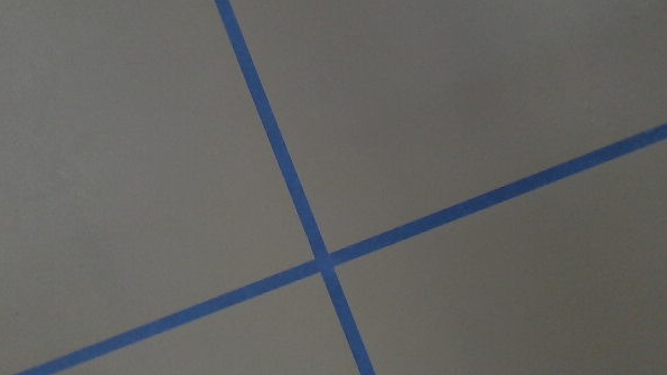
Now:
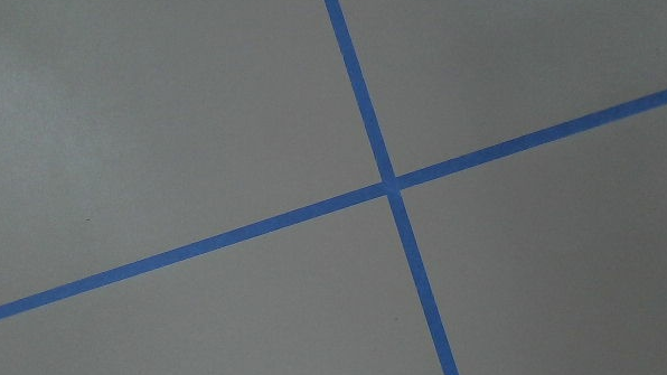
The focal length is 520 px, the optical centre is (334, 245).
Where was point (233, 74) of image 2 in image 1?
[155, 155]
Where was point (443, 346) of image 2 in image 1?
out of view
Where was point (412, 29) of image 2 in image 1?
[335, 100]
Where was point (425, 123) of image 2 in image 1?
[355, 196]
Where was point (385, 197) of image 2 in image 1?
[319, 275]
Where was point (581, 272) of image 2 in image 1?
[521, 340]
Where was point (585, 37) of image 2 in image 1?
[511, 99]
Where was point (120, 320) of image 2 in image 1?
out of view
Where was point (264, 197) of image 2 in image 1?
[196, 281]
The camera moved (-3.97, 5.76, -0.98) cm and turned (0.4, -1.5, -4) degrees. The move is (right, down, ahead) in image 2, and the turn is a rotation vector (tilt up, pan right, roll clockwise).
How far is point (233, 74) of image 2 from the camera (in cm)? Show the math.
In image 1: (155, 155)
Lens distortion: small
With the camera's turn undone = (155, 155) rotated by (-0.4, 1.5, 4) degrees = (177, 148)
Shift in y = 148 - 74 = 74 px
Pixels from centre = 148 - 245 = -97 px
Depth = (focal length × move down - pixels from centre × move ahead) / shift = (520 × 5.76 - (-97) × (-0.98)) / 74 = (2995.2 - 95.06) / 74 = 2900.14 / 74 = 39.2 cm
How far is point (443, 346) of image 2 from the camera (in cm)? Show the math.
In image 1: out of view, so can't triangulate
Estimated depth ≈ 37.1 cm
